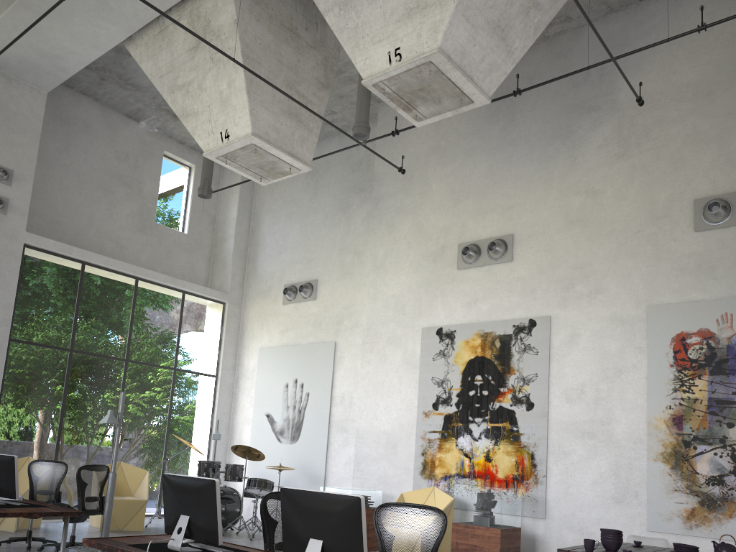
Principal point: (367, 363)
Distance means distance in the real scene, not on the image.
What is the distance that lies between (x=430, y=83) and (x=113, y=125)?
29.3ft

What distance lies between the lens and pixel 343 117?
13.3 meters

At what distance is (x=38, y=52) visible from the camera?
10523mm

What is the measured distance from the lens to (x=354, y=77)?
11869 mm

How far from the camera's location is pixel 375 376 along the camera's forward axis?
38.0 ft

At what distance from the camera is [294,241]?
14309 millimetres

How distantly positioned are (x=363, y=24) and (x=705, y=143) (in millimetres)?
4887

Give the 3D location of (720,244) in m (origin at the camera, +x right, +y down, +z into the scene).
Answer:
(4.62, -1.56, 8.27)

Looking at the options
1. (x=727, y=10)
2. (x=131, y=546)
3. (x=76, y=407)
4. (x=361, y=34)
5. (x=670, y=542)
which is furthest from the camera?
(x=76, y=407)

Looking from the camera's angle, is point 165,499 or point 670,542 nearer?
point 165,499

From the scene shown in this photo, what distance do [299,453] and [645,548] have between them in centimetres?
786

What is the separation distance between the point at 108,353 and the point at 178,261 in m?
18.1

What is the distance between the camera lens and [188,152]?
15.1 m

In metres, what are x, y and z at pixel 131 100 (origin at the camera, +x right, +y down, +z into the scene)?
(-4.94, -5.50, 13.17)

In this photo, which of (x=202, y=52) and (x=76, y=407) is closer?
(x=202, y=52)

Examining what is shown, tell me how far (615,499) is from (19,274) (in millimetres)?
10550

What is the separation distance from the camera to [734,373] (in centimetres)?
790

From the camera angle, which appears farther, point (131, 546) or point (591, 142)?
point (591, 142)

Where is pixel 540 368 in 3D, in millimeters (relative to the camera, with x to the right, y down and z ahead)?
(2614, 69, 9546)

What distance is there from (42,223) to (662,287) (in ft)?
36.6

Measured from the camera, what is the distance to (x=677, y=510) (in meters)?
8.06

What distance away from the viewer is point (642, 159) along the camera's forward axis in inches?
358

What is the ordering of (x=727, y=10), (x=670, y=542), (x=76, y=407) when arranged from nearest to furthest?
(x=670, y=542) → (x=727, y=10) → (x=76, y=407)
